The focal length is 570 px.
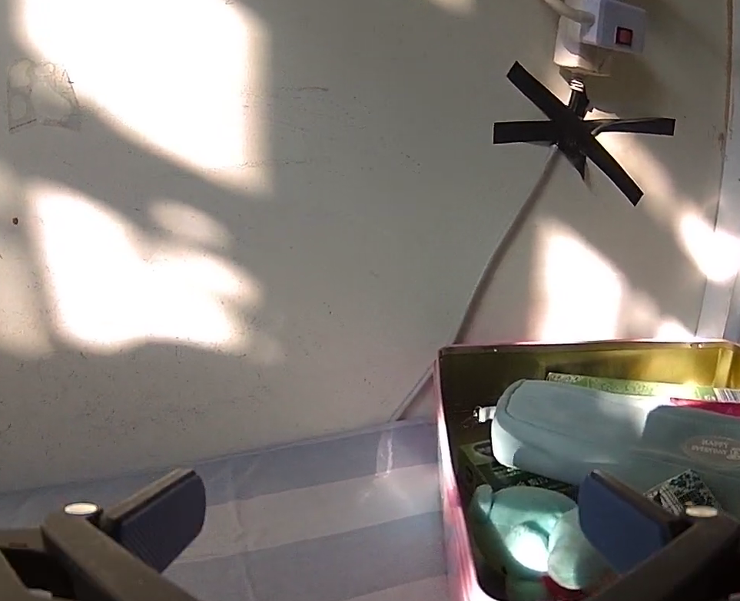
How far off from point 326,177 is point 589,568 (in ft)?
1.035

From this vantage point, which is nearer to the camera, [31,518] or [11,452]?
[31,518]

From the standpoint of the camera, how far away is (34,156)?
0.335 m

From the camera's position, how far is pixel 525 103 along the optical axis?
458mm

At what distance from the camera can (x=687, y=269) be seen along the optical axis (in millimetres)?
604

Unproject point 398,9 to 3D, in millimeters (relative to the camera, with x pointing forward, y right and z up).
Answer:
(393, 20, 220)

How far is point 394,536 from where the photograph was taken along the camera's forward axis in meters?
0.357

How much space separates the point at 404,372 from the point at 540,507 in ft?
0.749

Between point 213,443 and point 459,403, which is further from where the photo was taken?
point 459,403

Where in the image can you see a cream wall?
[173,156]

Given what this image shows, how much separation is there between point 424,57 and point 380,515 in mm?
340

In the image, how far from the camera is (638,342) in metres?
0.487

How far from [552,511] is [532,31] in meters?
0.380

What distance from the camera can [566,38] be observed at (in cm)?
42.3

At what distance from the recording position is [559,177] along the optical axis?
49.4 cm

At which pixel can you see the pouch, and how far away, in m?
[626,444], 0.347 m

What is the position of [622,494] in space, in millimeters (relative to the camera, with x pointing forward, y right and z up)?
(111, 55, -42)

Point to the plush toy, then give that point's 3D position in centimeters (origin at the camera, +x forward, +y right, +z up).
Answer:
[526,532], at (26.5, 7.9, -11.7)

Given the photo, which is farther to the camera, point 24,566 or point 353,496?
point 353,496

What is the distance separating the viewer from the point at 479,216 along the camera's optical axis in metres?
0.477
